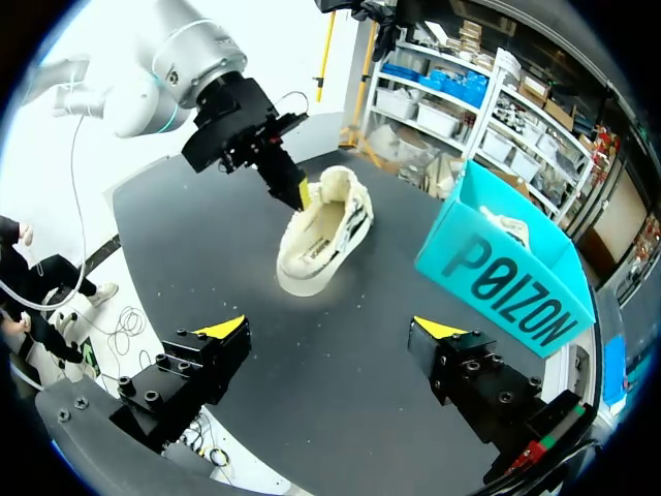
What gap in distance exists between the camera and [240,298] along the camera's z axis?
0.947 feet

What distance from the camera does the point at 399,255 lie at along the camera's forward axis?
393 millimetres

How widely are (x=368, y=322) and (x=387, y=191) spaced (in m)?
0.36

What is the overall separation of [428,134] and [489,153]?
0.76 meters

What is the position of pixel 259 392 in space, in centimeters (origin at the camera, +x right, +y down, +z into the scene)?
(-8.6, 17.4, 20.7)

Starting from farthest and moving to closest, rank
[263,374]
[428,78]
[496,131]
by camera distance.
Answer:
1. [428,78]
2. [496,131]
3. [263,374]

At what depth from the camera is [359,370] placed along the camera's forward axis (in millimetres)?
245

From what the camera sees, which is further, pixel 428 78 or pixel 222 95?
pixel 428 78

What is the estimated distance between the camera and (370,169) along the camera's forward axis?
2.006 feet

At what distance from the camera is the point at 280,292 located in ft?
1.00

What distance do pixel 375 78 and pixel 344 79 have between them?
13.92 inches

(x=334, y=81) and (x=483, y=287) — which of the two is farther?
(x=334, y=81)

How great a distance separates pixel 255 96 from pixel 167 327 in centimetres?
31.9

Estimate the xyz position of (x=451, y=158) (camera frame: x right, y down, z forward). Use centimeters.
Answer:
(114.2, -83.3, 174.0)

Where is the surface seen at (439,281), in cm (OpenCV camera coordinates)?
(19.1, 6.3, 35.2)

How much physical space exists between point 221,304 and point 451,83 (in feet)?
7.54

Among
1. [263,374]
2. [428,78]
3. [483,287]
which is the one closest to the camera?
[263,374]

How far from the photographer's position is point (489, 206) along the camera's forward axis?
1.487 feet

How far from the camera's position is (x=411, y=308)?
31.8 cm

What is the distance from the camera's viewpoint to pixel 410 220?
47.2 cm

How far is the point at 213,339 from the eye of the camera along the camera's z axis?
74 mm

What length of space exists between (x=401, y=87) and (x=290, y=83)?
1.18 meters
